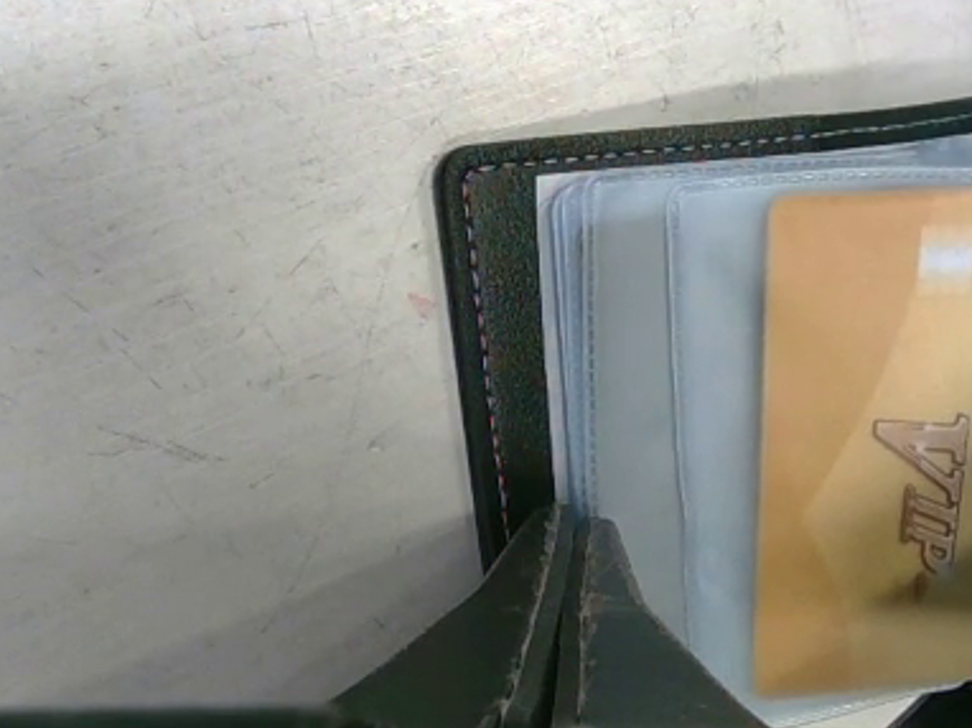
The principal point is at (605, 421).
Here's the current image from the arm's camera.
### What is the position of the tan credit card expressed in the camera frame? Axes: x right, y down, z forward. Answer in m.
(0.050, -0.016, 0.152)

